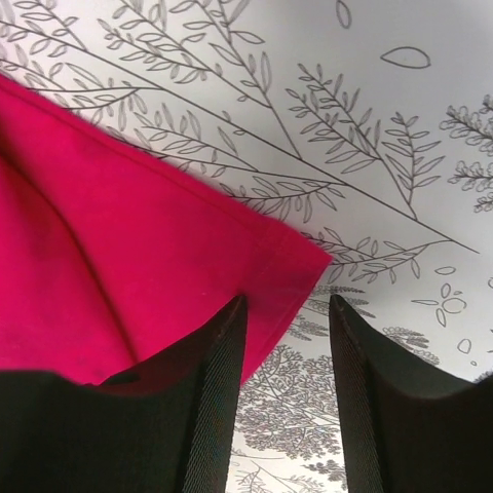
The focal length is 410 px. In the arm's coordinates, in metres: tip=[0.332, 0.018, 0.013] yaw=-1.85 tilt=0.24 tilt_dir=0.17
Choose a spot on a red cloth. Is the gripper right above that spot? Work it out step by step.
Red cloth: at (102, 254)
Going straight down, the gripper lands at: (287, 302)
Offset right in the image: about -0.063 m
Offset up in the image: about 0.020 m
Image right, in the arm's axes = (cos(yaw), sin(yaw)) = (cos(-1.85), sin(-1.85)) = (-0.276, -0.961)
Image up, in the arm's axes = (-sin(yaw), cos(yaw)) = (0.961, -0.276)
Move = offset right * image right + offset up * image up = -0.063 * (-0.276, -0.961) + 0.020 * (0.961, -0.276) = (0.037, 0.055) m
Goal = tip + move = (0.332, 0.018) + (0.037, 0.055) = (0.369, 0.073) m
Distance to move = sqrt(0.037^2 + 0.055^2) = 0.066 m
Lined up (within 0.02 m)? 0.066 >= 0.02, so no
